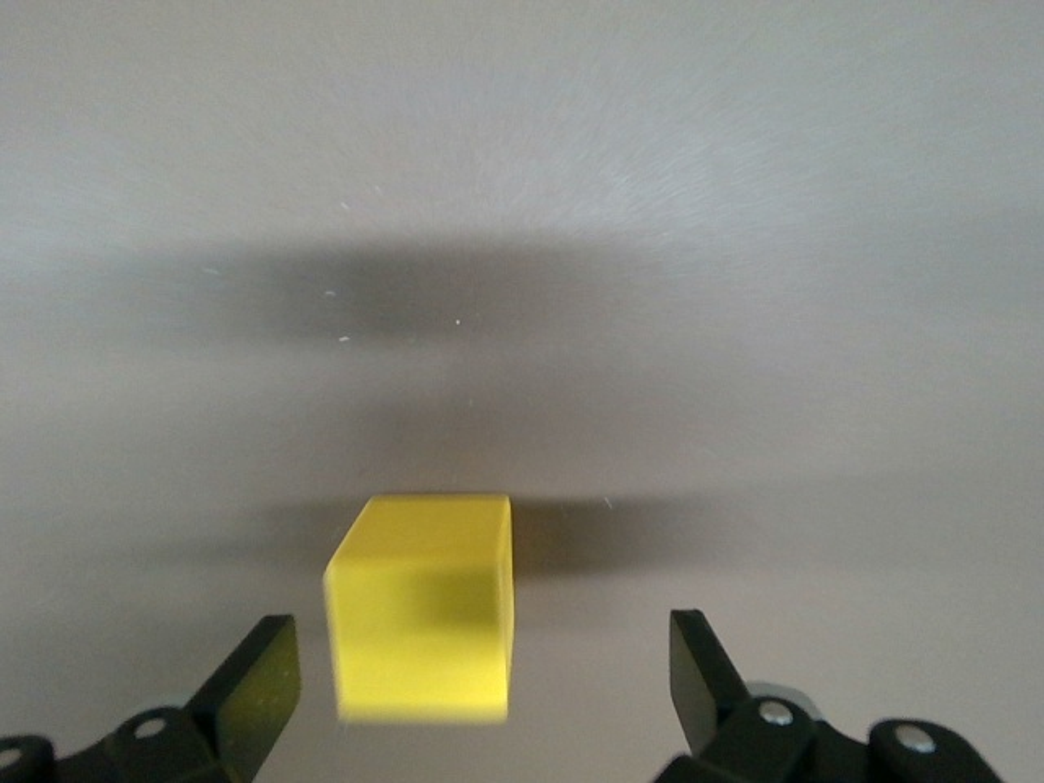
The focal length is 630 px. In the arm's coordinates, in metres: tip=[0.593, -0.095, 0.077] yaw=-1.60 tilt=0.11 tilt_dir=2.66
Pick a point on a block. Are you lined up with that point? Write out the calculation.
Block: pixel (421, 607)
Spot straight below the gripper: (490, 591)
Offset right in the image ≈ -0.020 m
Offset up in the image ≈ -0.005 m
Image right, in the arm's axes = (cos(yaw), sin(yaw)) = (cos(-1.60), sin(-1.60)) = (-0.029, -1.000)
Image up, in the arm's axes = (-sin(yaw), cos(yaw)) = (1.000, -0.029)
Move = offset right · image right + offset up · image up = -0.020 · (-0.029, -1.000) + (-0.005) · (1.000, -0.029) = (-0.004, 0.020) m
Goal = tip + move = (0.593, -0.095) + (-0.004, 0.020) = (0.589, -0.075) m
Distance to move = √((-0.004)² + 0.020²) = 0.02040 m
Lined up (within 0.02 m)? 0.02040 ≥ 0.02, so no
